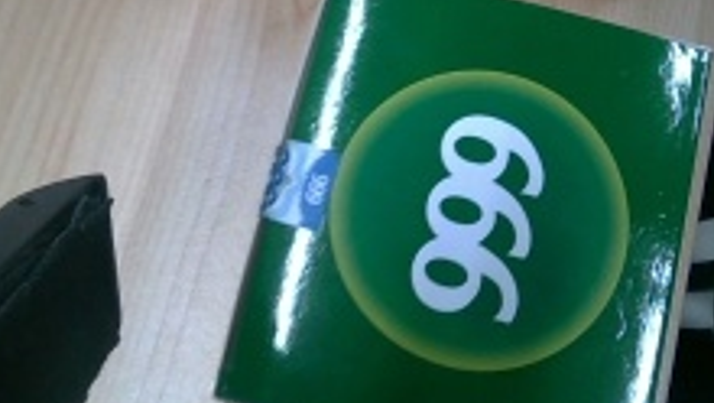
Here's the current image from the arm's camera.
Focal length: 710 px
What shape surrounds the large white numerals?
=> The large white numerals are surrounded by a circle.
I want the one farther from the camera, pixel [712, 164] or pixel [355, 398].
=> pixel [712, 164]
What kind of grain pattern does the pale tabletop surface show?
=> Wood
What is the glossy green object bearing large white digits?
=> a green box
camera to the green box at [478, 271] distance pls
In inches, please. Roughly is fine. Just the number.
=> 5
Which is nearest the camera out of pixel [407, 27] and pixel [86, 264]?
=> pixel [86, 264]
